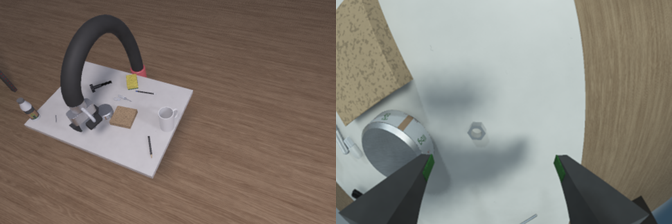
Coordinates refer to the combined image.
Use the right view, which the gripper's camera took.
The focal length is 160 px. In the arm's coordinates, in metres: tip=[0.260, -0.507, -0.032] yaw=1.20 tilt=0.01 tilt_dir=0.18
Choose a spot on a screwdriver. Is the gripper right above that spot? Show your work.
Screwdriver: pixel (336, 132)
Going straight down, the gripper lands at: (494, 118)
Gap right in the picture ≈ -0.235 m
Gap up in the picture ≈ -0.019 m
Picture right, in the arm's axes = (cos(yaw), sin(yaw)) = (cos(1.20), sin(1.20)) = (0.362, 0.932)
Picture up, in the arm's axes = (-sin(yaw), cos(yaw)) = (-0.932, 0.362)
Move = gap right * picture right + gap up * picture up = -0.235 * (0.362, 0.932) + (-0.019) * (-0.932, 0.362) = (-0.067, -0.226) m
Goal = tip + move = (0.260, -0.507) + (-0.067, -0.226) = (0.193, -0.733) m
Length of the move = sqrt((-0.067)^2 + (-0.226)^2) = 0.236 m
Lined up (within 0.02 m)? 0.236 >= 0.02, so no
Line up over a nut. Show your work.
Nut: pixel (475, 134)
Going straight down, the gripper lands at: (494, 118)
Gap right in the picture ≈ -0.019 m
Gap up in the picture ≈ -0.017 m
Picture right, in the arm's axes = (cos(yaw), sin(yaw)) = (cos(1.20), sin(1.20)) = (0.362, 0.932)
Picture up, in the arm's axes = (-sin(yaw), cos(yaw)) = (-0.932, 0.362)
Move = gap right * picture right + gap up * picture up = -0.019 * (0.362, 0.932) + (-0.017) * (-0.932, 0.362) = (0.009, -0.024) m
Goal = tip + move = (0.260, -0.507) + (0.009, -0.024) = (0.269, -0.531) m
Length of the move = sqrt(0.009^2 + (-0.024)^2) = 0.026 m
Lined up to begin with (within 0.02 m)? 0.026 >= 0.02, so no
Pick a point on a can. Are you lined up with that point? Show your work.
Can: pixel (394, 140)
Going straight down, the gripper lands at: (494, 118)
Gap right in the picture ≈ -0.093 m
Gap up in the picture ≈ -0.005 m
Picture right, in the arm's axes = (cos(yaw), sin(yaw)) = (cos(1.20), sin(1.20)) = (0.362, 0.932)
Picture up, in the arm's axes = (-sin(yaw), cos(yaw)) = (-0.932, 0.362)
Move = gap right * picture right + gap up * picture up = -0.093 * (0.362, 0.932) + (-0.005) * (-0.932, 0.362) = (-0.029, -0.088) m
Goal = tip + move = (0.260, -0.507) + (-0.029, -0.088) = (0.231, -0.595) m
Length of the move = sqrt((-0.029)^2 + (-0.088)^2) = 0.093 m
Lined up (within 0.02 m)? 0.093 >= 0.02, so no
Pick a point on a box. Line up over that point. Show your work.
Box: pixel (359, 56)
Going straight down, the gripper lands at: (494, 118)
Gap right in the picture ≈ -0.117 m
Gap up in the picture ≈ 0.076 m
Picture right, in the arm's axes = (cos(yaw), sin(yaw)) = (cos(1.20), sin(1.20)) = (0.362, 0.932)
Picture up, in the arm's axes = (-sin(yaw), cos(yaw)) = (-0.932, 0.362)
Move = gap right * picture right + gap up * picture up = -0.117 * (0.362, 0.932) + 0.076 * (-0.932, 0.362) = (-0.113, -0.082) m
Goal = tip + move = (0.260, -0.507) + (-0.113, -0.082) = (0.147, -0.589) m
Length of the move = sqrt((-0.113)^2 + (-0.082)^2) = 0.140 m
Lined up to begin with (within 0.02 m)? 0.140 >= 0.02, so no
